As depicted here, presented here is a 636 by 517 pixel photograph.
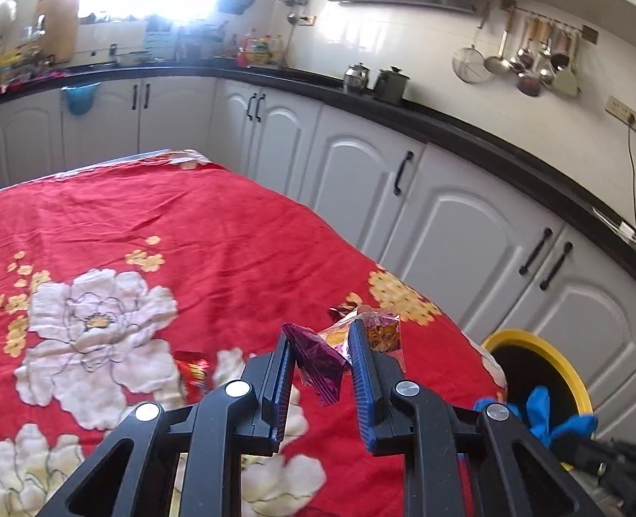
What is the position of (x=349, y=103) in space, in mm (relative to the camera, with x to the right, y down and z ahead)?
(93, -458, 791)

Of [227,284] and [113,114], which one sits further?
[113,114]

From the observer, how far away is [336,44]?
138.0cm

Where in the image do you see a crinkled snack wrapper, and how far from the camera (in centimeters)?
[319, 366], 10.5 centimeters

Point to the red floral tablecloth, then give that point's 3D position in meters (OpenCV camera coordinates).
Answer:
(174, 225), at (-0.181, -0.042, 0.343)

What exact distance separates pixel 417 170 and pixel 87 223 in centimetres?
71.8

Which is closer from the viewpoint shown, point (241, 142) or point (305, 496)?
point (305, 496)

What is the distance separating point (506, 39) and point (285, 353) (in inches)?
54.10

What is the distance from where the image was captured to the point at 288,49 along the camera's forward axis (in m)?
1.631

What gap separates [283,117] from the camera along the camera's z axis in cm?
104.3

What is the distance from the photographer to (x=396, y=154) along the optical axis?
0.751m

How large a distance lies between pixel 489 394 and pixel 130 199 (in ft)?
1.699

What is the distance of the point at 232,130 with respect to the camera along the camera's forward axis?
4.334 feet

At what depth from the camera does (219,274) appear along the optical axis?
294mm

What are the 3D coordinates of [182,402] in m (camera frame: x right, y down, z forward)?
(-0.095, 0.101, 0.176)

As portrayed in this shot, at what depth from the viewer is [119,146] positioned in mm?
1155

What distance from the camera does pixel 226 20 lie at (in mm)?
1482

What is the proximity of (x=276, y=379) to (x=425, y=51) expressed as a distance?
146.9cm

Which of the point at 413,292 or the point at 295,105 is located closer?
the point at 413,292
